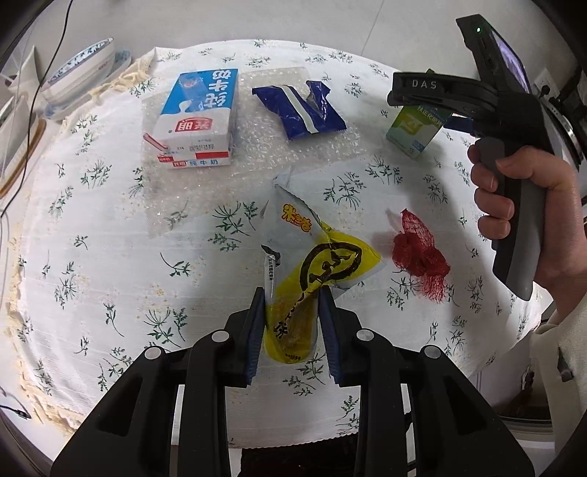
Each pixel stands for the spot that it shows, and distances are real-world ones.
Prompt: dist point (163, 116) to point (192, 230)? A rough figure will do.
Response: 4 inches.

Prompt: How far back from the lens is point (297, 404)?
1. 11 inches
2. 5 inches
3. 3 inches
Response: 2.

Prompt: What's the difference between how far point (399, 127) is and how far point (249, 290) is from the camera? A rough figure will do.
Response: 2 inches.

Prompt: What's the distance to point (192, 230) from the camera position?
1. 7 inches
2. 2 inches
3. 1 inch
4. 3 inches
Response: 1.

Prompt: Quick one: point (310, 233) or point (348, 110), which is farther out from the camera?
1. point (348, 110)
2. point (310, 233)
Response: 1.

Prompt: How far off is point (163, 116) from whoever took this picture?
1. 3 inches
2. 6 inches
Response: 2.

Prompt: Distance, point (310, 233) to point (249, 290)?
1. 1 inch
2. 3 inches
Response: 2.

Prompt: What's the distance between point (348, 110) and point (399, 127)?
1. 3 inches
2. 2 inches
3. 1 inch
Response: 1.

